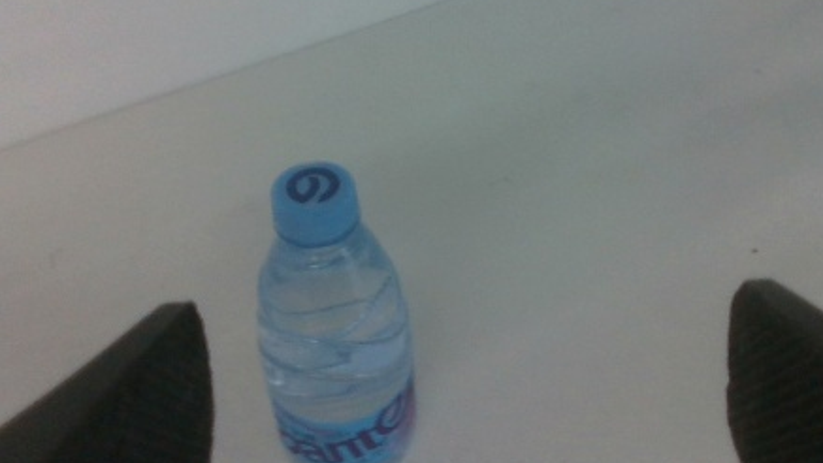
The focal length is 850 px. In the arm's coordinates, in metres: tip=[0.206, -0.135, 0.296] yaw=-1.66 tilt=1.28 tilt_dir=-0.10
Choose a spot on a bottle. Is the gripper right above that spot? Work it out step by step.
Bottle: at (334, 339)
Going straight down, the gripper lands: below the picture
Error right in the picture ≈ -0.047 m
Error up in the picture ≈ 0.135 m
Picture right, in the arm's axes = (cos(yaw), sin(yaw)) = (cos(-1.66), sin(-1.66)) = (-0.089, -0.996)
Picture up, in the arm's axes = (-sin(yaw), cos(yaw)) = (0.996, -0.089)
Move = error right · picture right + error up · picture up = -0.047 · (-0.089, -0.996) + 0.135 · (0.996, -0.089) = (0.139, 0.035) m
Target = tip + move = (0.206, -0.135) + (0.139, 0.035) = (0.345, -0.100) m
Distance to move = √(0.139² + 0.035²) = 0.143 m
Lined up (within 0.02 m)? 0.143 ≥ 0.02, so no
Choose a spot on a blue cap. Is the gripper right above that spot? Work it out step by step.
Blue cap: at (313, 196)
Going straight down, the gripper lands: below the picture
Error right in the picture ≈ -0.052 m
Error up in the picture ≈ 0.160 m
Picture right, in the arm's axes = (cos(yaw), sin(yaw)) = (cos(-1.66), sin(-1.66)) = (-0.089, -0.996)
Picture up, in the arm's axes = (-sin(yaw), cos(yaw)) = (0.996, -0.089)
Move = error right · picture right + error up · picture up = -0.052 · (-0.089, -0.996) + 0.160 · (0.996, -0.089) = (0.164, 0.038) m
Target = tip + move = (0.206, -0.135) + (0.164, 0.038) = (0.370, -0.097) m
Distance to move = √(0.164² + 0.038²) = 0.168 m
Lined up (within 0.02 m)? 0.168 ≥ 0.02, so no
